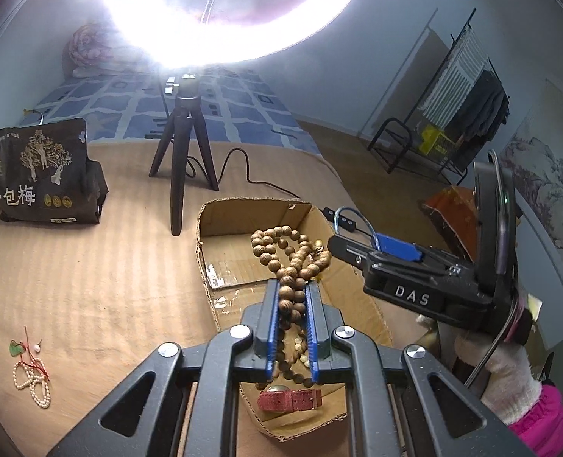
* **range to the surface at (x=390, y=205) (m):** 1.324
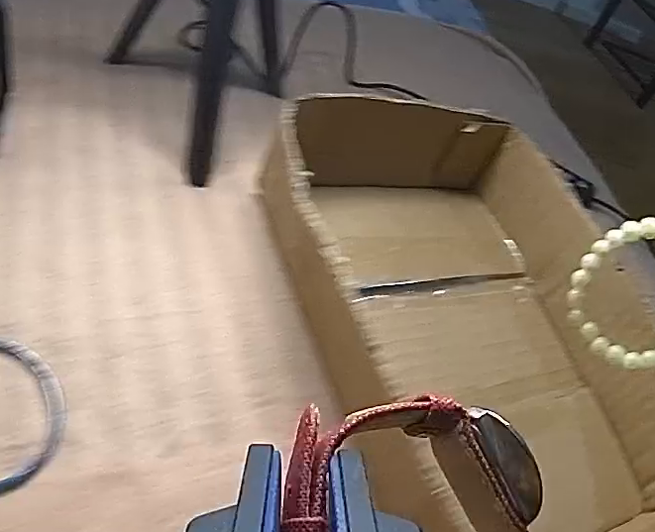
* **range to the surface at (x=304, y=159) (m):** 0.345
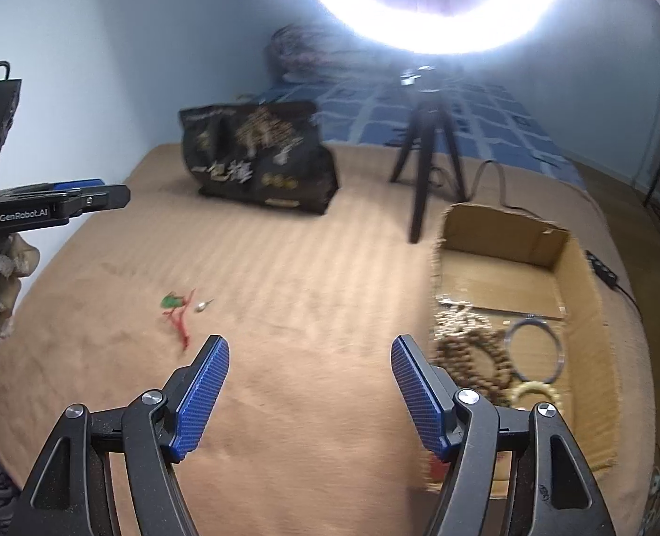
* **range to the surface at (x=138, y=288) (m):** 0.313
